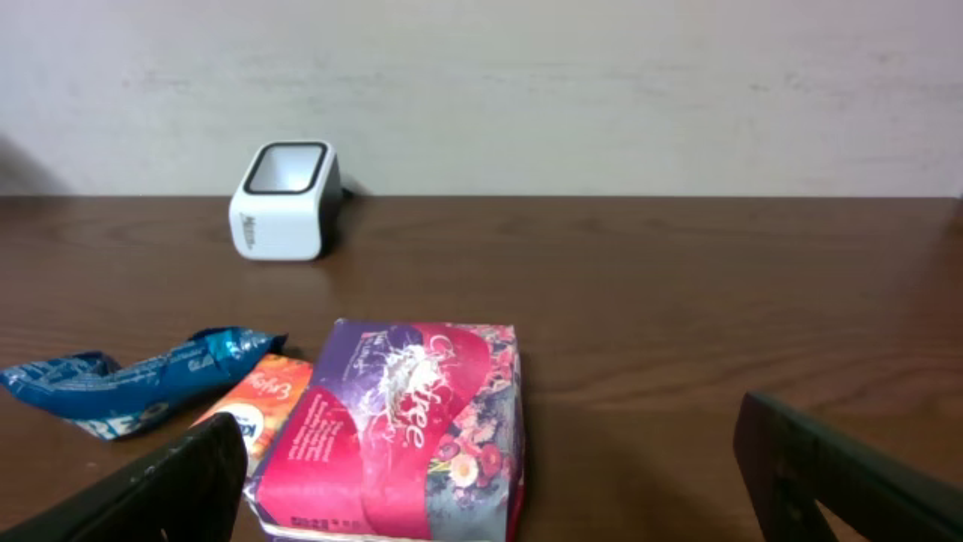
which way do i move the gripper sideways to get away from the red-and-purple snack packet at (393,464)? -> right
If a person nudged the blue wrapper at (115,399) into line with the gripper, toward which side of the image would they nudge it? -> right
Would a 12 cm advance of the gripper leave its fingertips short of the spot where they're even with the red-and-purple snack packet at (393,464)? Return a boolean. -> False
